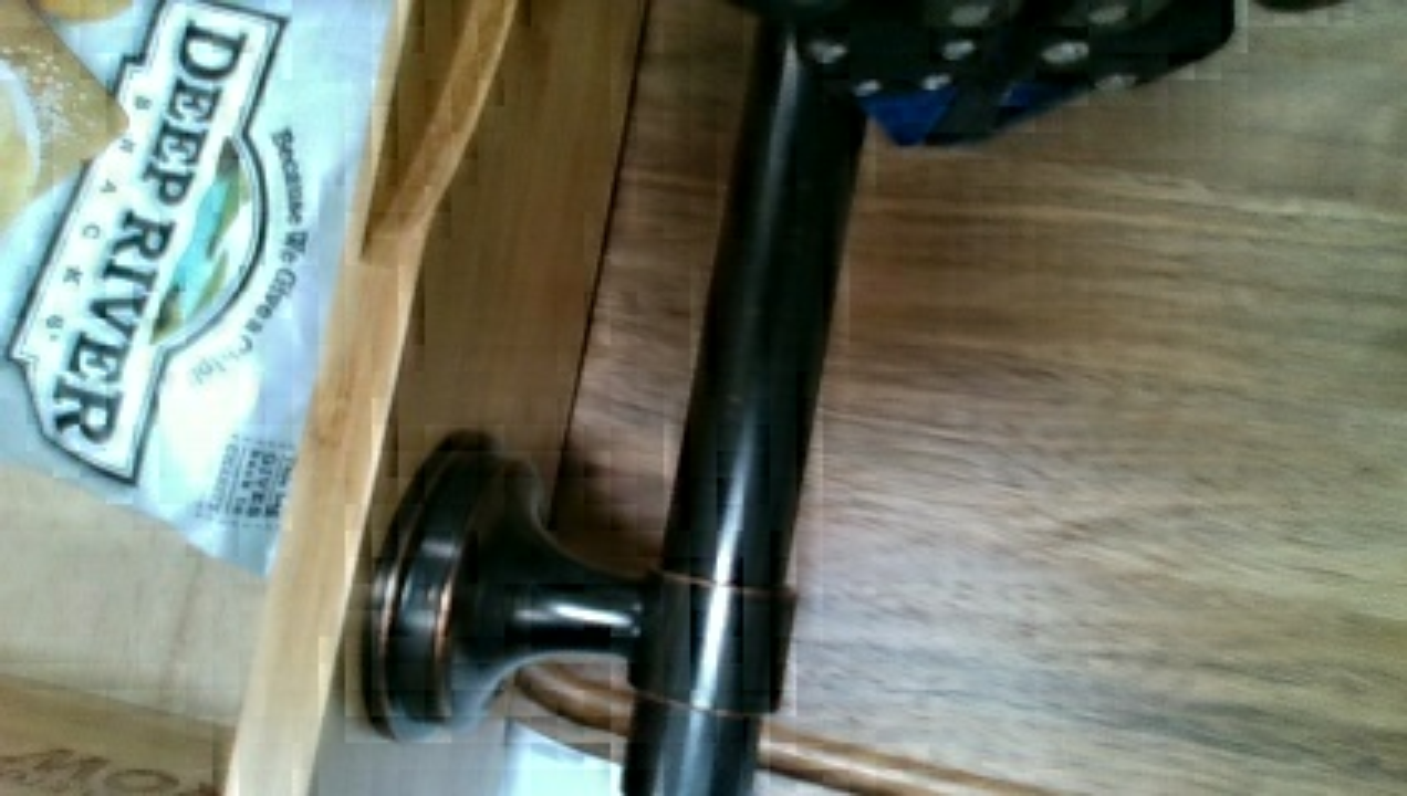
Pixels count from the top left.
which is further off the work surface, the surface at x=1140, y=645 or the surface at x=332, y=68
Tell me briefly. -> It's the surface at x=332, y=68.
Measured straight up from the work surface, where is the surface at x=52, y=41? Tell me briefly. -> Its height is 5.8 centimeters.
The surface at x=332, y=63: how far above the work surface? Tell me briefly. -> Its height is 5.1 centimeters.
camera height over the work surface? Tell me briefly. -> The camera is at 23.4 centimeters.
